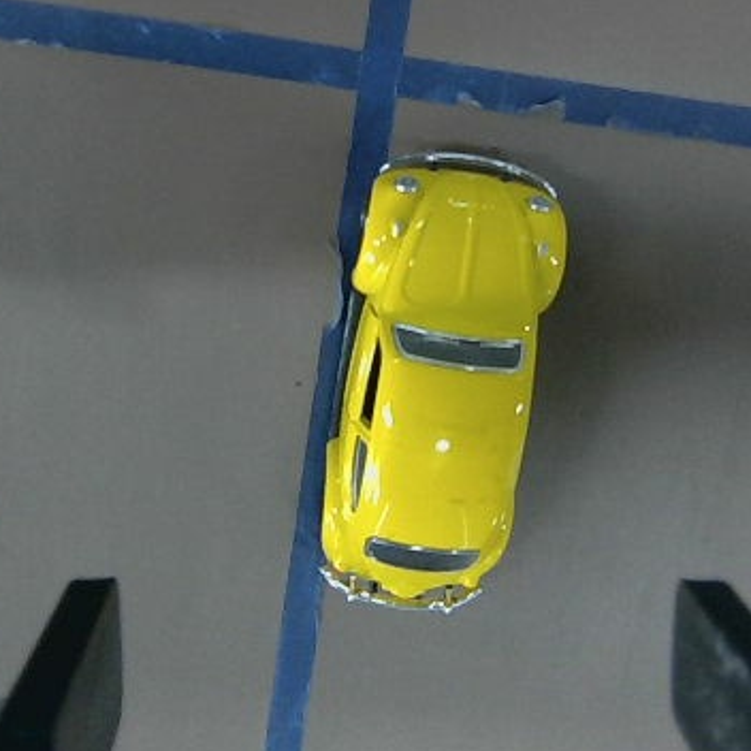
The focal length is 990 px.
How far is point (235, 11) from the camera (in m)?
0.237
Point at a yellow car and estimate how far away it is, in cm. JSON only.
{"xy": [459, 272], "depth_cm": 22.1}
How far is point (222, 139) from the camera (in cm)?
24.2
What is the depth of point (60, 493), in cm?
25.7
